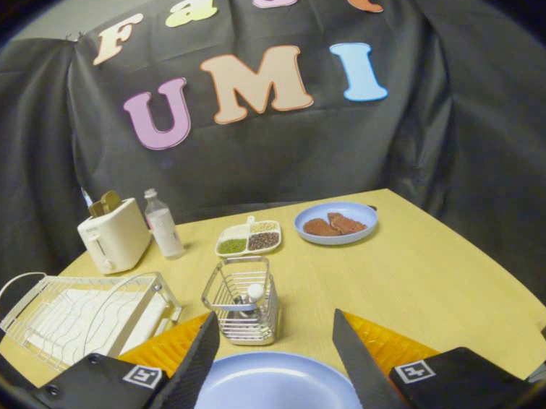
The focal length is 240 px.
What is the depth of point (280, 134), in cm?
76.5
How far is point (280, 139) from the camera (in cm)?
77.3
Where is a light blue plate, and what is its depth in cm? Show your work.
Location: (356, 210)
Opposite edges: (294, 223), (377, 223)
Size in pixels = 377 - 294 = 83 px
Real size: about 19.8 cm
Distance from the camera = focal length * real size / size in pixels = 240 * 19.8 / 83 = 57.3 cm
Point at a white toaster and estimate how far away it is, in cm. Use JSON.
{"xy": [115, 234], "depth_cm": 49.4}
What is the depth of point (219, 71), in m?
0.677
